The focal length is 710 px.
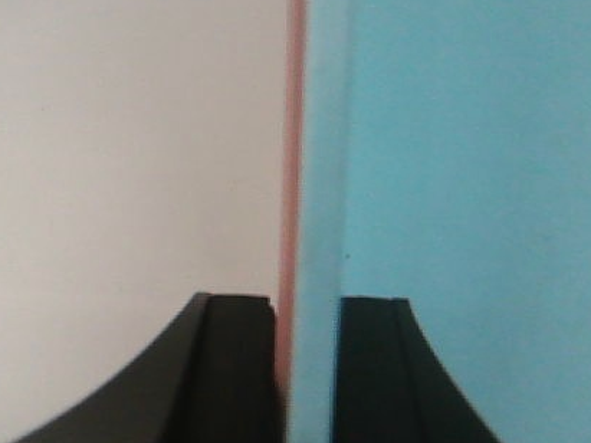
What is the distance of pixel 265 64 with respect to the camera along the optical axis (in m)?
0.246

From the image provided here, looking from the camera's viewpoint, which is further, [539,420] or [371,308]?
[539,420]

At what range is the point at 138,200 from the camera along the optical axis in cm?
24.8

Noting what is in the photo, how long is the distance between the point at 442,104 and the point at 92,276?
13.2 cm

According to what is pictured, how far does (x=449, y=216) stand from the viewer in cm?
20.6

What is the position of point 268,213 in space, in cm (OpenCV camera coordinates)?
(-1.0, -0.3, 24.7)

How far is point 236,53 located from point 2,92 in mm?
82

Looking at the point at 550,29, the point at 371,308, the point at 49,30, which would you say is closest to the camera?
the point at 371,308

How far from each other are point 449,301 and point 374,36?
8.1cm

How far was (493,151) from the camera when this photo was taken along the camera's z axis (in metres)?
0.199

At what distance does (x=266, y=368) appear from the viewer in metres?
0.093

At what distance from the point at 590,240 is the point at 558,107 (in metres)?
0.037

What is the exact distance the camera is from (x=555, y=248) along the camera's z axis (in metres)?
0.197

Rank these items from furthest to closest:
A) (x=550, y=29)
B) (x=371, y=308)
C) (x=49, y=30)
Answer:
1. (x=49, y=30)
2. (x=550, y=29)
3. (x=371, y=308)

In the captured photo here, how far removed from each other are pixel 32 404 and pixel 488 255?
161mm

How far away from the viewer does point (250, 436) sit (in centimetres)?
8.0

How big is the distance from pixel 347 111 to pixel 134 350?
112 millimetres

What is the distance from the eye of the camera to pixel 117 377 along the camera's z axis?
0.293ft

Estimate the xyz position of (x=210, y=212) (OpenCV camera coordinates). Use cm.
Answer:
(-3.0, -0.3, 24.8)

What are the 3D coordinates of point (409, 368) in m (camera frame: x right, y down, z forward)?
(0.015, 0.019, 0.093)

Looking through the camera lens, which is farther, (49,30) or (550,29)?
(49,30)

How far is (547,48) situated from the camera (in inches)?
7.43
